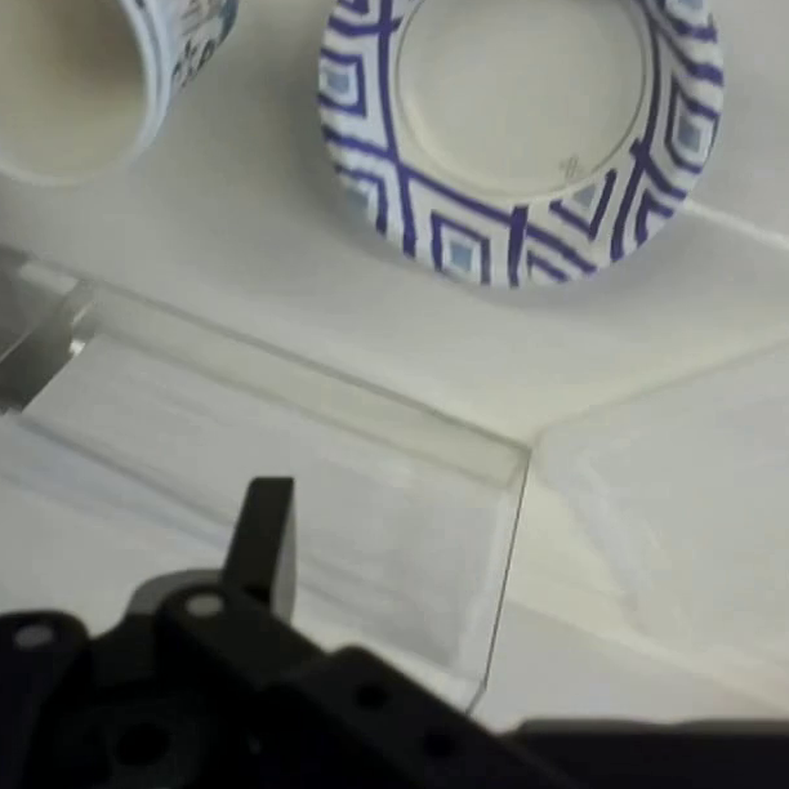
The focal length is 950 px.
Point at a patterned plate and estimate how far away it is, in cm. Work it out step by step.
Position in the image: (520, 77)
Edge pixels: (322, 119), (718, 119)
Size in pixels = 718 - 322 = 396 px
Physical size ≈ 14.9 cm
Distance from the camera = focal length * physical size / size in pixels = 950 * 14.9 / 396 = 35.7 cm
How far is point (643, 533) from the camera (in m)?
0.512
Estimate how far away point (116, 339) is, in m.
0.523
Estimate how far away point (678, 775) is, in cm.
9.0
